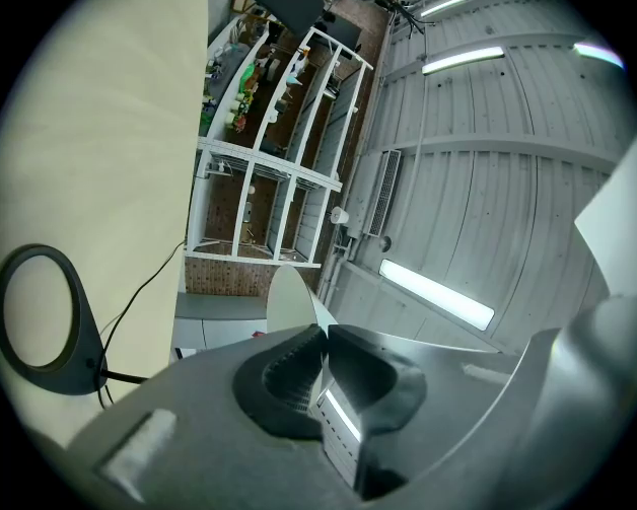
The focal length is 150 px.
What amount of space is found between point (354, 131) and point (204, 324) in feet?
11.361

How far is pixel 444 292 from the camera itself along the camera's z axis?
1.047 meters

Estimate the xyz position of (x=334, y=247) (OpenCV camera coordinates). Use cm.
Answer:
(24.7, -11.2, 238.8)

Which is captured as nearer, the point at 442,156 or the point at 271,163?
the point at 271,163

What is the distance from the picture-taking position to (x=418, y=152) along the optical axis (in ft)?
4.601

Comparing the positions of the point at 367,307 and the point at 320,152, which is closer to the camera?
the point at 320,152

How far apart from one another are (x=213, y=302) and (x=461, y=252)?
9.416 feet

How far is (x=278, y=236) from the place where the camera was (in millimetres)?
1453

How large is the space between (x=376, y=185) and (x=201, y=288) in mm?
2807

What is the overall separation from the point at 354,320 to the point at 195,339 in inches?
87.31

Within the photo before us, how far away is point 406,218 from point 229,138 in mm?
2401

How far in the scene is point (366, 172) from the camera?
2007mm

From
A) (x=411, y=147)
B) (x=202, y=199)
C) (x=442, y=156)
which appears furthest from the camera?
(x=411, y=147)

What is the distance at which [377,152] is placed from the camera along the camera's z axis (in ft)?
6.061

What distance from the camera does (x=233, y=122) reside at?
109.4 cm

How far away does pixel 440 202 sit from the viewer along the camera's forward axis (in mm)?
1395

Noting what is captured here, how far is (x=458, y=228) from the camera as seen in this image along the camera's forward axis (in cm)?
122.3

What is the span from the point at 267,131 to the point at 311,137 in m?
0.617

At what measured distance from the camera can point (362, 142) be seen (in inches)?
83.11

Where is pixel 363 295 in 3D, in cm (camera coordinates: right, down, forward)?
(68.8, 62.5, 225.2)

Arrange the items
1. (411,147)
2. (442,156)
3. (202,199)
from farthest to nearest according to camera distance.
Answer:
(411,147) → (442,156) → (202,199)

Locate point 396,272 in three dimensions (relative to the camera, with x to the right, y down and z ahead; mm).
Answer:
(791, 180, 1459)

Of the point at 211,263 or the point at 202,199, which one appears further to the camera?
the point at 211,263
